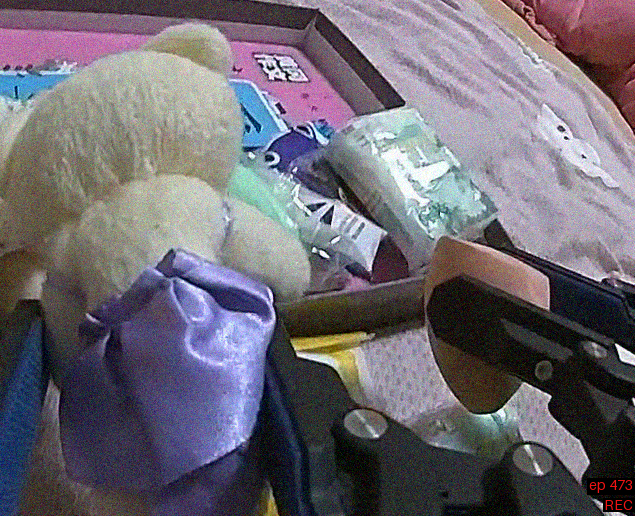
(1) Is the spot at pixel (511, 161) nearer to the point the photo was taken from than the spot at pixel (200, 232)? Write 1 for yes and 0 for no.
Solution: 0
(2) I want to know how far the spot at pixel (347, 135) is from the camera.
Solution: about 264 millimeters
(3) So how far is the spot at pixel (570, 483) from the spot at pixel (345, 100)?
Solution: about 314 millimeters
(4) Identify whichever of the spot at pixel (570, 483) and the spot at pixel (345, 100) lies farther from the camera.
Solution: the spot at pixel (345, 100)
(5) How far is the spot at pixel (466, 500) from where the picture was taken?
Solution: about 78 millimeters
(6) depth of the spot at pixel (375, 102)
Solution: about 345 millimeters
